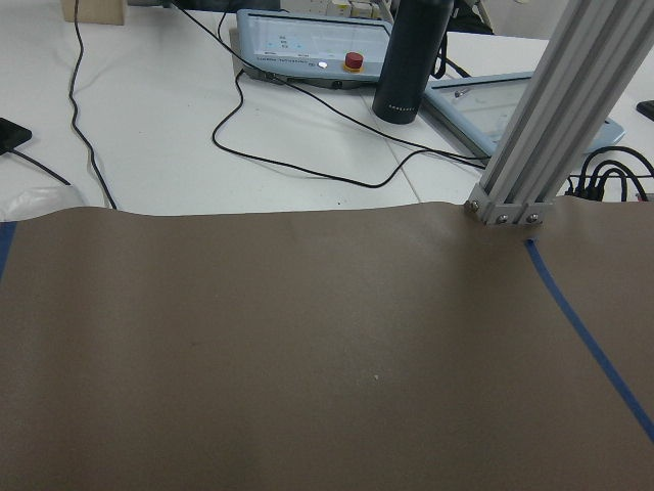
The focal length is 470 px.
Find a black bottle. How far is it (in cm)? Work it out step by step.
Position in the image: (408, 56)
Opposite edges: (386, 52), (434, 64)
Apparent size = √((434 - 386)² + (64 - 52)²) = 49 px
Physical size ≈ 7.0 cm
Distance = focal length × physical size / apparent size = 470 × 7.0 / 49 = 67.1 cm
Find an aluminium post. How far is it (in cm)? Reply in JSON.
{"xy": [551, 113], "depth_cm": 34.3}
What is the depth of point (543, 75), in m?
0.336
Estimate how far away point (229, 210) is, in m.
0.538
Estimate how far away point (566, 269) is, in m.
0.401
